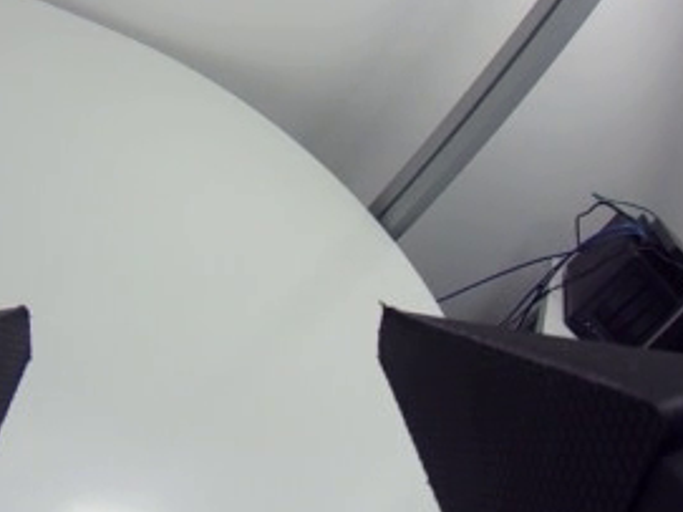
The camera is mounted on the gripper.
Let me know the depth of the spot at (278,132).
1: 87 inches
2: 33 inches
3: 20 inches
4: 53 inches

2: 33 inches

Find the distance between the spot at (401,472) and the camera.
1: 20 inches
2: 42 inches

1: 20 inches

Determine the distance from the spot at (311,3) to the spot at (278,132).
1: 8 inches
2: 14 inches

1: 8 inches

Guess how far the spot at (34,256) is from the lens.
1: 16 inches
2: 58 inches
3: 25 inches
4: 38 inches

1: 16 inches

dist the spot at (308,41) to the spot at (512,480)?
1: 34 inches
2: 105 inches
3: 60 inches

1: 34 inches

